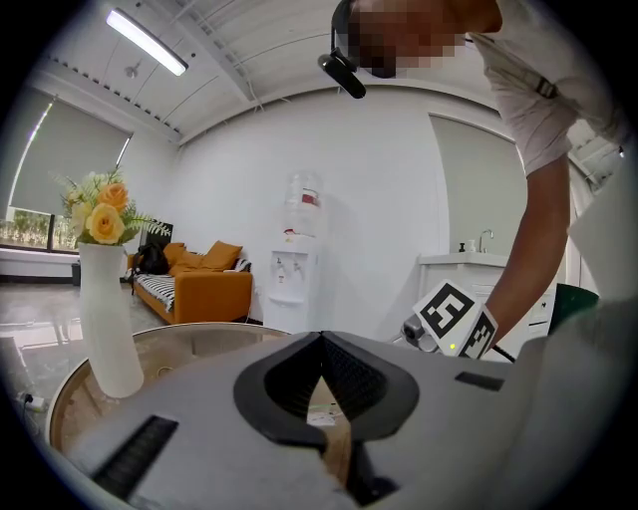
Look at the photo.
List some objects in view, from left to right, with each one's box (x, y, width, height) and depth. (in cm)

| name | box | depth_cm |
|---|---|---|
| orange sofa | [134, 243, 118, 82] | 86.6 |
| orange cushion | [168, 250, 35, 27] | 139.8 |
| orange cushion | [200, 241, 43, 30] | 131.0 |
| white water dispenser | [264, 234, 54, 100] | 93.0 |

